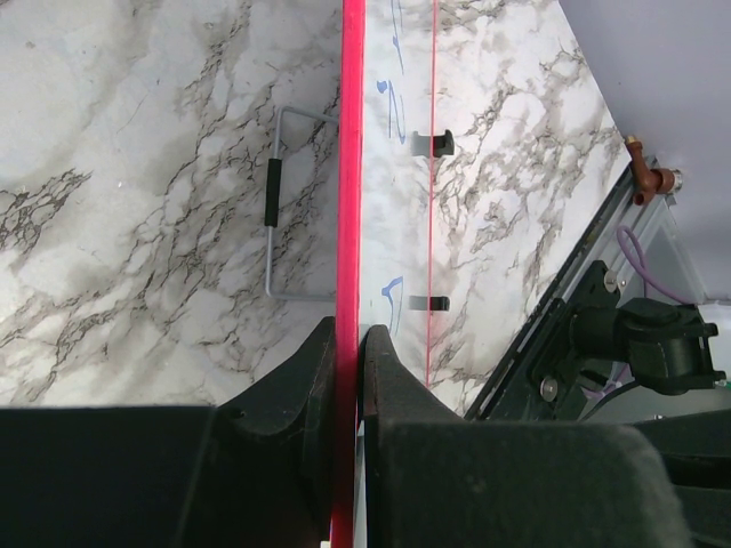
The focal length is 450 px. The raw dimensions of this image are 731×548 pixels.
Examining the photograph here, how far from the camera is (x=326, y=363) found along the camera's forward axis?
111 millimetres

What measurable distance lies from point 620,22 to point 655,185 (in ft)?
0.724

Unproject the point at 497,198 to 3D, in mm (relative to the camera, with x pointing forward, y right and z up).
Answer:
(488, 141, 89)

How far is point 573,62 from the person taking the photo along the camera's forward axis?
0.567m

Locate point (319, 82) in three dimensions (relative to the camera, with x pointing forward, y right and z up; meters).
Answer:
(0.373, -0.041, 0.165)

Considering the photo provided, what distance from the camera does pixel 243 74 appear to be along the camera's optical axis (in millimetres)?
339

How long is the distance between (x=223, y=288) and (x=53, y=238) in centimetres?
10.9

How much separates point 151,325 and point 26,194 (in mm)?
108

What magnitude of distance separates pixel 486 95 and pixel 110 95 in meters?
0.360

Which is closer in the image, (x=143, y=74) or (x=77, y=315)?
(x=77, y=315)

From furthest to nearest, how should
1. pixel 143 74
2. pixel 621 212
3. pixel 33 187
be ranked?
pixel 621 212
pixel 143 74
pixel 33 187

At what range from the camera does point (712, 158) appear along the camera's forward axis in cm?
61.0

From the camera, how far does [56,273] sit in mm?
275

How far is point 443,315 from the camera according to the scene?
17.49 inches

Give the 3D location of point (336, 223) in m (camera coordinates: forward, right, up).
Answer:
(0.381, -0.027, 0.048)

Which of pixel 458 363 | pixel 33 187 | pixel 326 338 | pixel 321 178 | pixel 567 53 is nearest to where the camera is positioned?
pixel 326 338

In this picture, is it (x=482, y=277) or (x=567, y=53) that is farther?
(x=567, y=53)

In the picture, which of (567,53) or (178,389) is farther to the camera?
(567,53)

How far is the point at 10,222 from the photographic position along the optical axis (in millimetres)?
264

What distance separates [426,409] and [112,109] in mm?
307

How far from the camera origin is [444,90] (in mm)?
448

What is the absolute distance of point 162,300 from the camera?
308 mm

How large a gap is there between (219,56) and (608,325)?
1.536 feet
